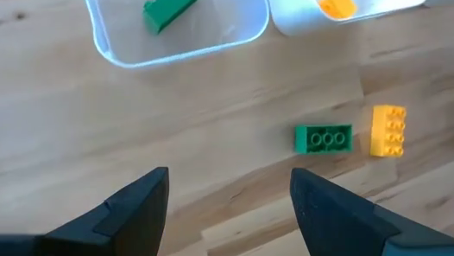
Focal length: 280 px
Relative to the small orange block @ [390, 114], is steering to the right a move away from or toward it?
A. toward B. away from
A. toward
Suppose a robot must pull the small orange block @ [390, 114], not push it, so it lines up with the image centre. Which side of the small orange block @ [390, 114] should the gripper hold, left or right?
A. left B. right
A. left
